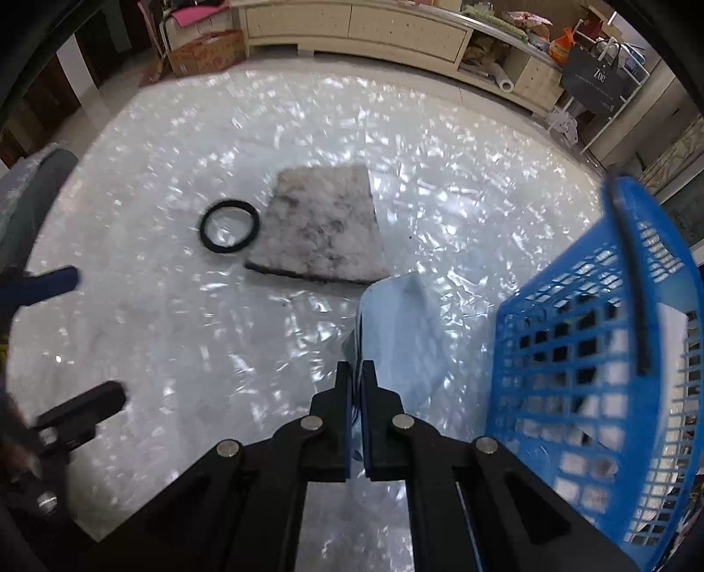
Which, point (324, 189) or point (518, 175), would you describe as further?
point (518, 175)

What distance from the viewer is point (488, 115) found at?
0.936 m

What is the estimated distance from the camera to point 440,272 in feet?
0.538

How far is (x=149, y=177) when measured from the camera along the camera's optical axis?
0.553ft

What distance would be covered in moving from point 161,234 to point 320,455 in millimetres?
182

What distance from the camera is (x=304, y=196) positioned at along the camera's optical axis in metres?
0.159

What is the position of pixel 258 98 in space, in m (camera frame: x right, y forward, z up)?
(-0.099, 0.207, 0.207)

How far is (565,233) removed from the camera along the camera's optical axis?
0.632 feet

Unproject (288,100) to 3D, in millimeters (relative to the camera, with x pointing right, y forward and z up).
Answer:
(-64, 207, 198)

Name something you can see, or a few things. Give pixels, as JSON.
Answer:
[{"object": "light blue cloth", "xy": [405, 326]}, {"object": "black ring", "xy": [229, 227]}, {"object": "blue basket", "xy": [585, 352]}]

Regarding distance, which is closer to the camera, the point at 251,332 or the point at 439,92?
the point at 251,332

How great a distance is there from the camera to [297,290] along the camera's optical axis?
0.152 metres

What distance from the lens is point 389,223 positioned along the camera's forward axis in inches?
6.71

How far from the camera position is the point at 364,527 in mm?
114

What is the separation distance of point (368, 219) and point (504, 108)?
1.499 m

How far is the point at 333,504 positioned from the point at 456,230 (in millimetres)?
192

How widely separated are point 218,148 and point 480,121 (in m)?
0.270
